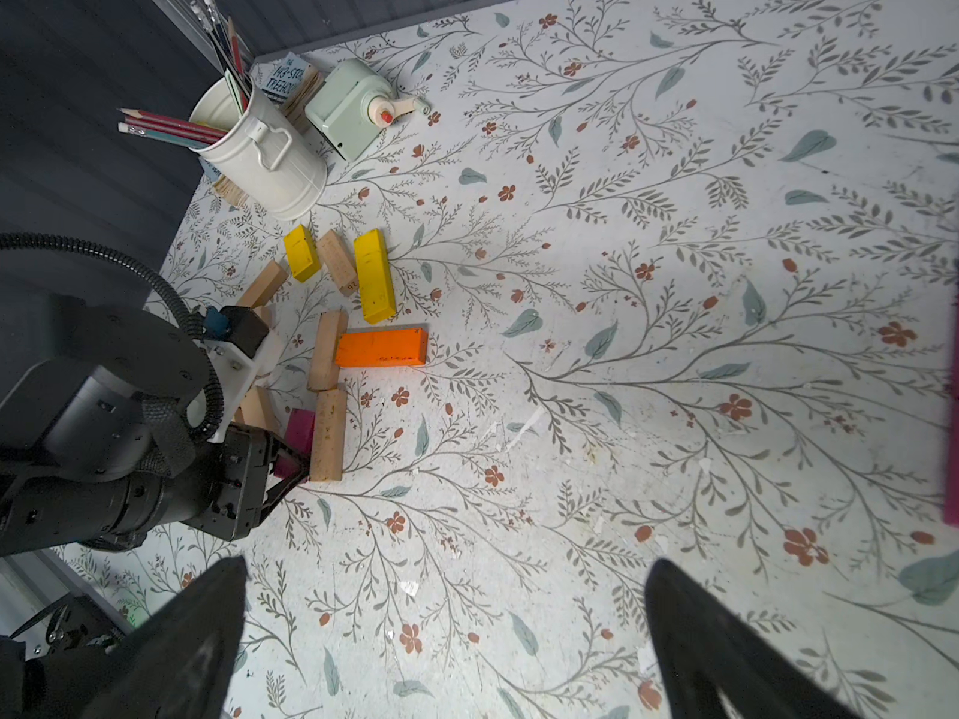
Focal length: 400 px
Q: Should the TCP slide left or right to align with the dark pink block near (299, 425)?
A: Left
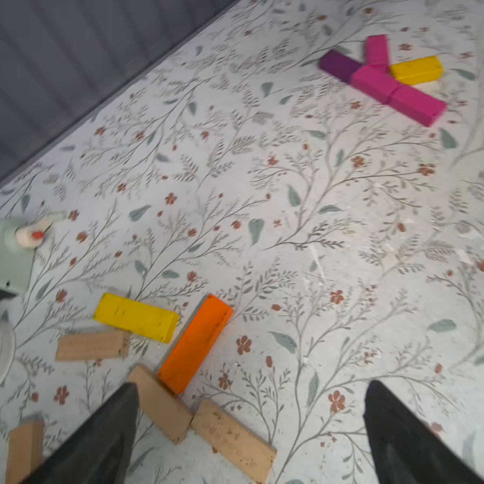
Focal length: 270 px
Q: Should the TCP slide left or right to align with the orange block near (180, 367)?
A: Left
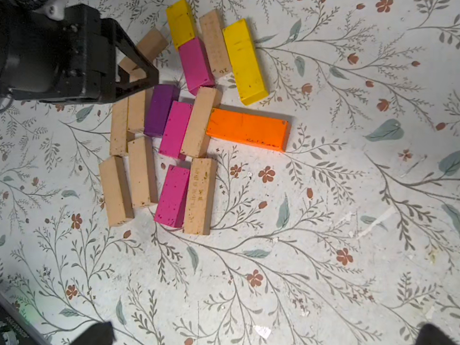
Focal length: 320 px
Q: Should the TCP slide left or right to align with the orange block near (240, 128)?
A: Left
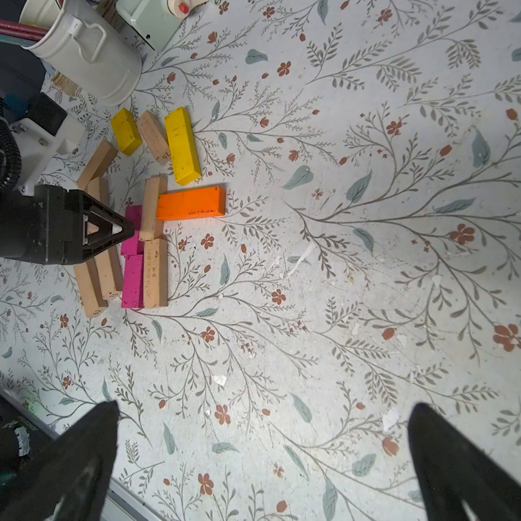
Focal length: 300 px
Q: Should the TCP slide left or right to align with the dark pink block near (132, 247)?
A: Left
